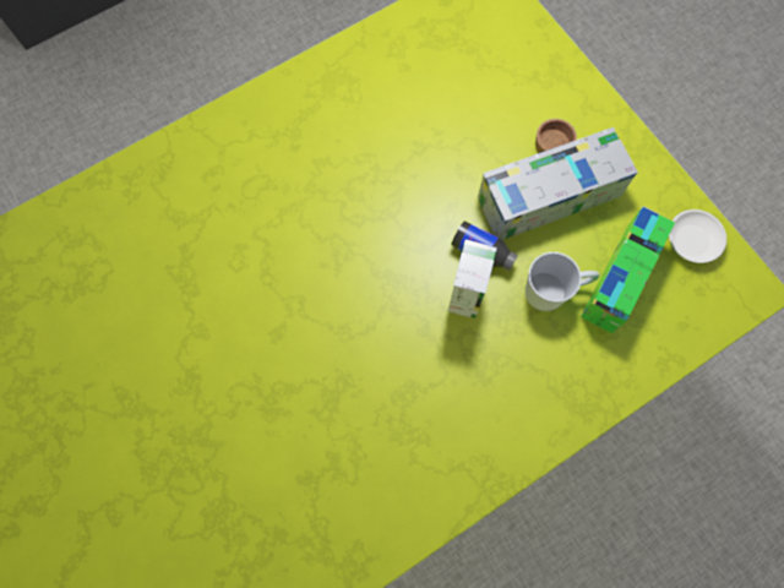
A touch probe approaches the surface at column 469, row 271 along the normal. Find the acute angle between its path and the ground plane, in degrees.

90

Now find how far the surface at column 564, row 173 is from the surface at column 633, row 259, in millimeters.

175

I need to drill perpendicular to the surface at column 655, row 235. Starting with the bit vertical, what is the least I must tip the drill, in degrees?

0

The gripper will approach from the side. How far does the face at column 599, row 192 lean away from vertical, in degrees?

0

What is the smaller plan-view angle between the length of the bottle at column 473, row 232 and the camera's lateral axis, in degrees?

31

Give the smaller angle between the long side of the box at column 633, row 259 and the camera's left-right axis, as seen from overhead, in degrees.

60

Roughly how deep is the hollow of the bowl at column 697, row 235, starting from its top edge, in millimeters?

20

